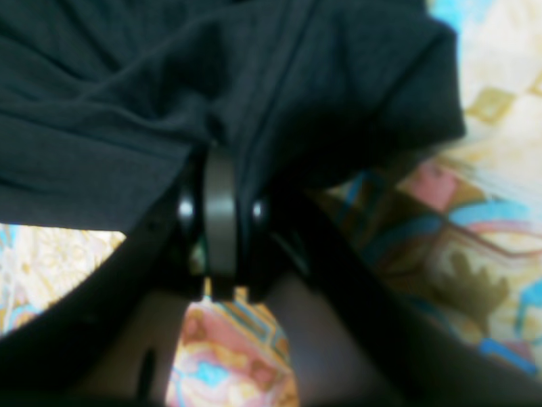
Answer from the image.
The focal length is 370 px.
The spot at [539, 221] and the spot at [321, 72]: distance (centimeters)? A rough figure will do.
6 cm.
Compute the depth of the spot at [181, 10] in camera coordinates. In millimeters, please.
128 mm.
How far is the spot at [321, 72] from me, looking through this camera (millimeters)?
99 mm.
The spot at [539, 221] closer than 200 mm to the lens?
Yes.
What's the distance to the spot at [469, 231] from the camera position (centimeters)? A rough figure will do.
10 cm.
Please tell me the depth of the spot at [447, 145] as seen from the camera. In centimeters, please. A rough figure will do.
10 cm.
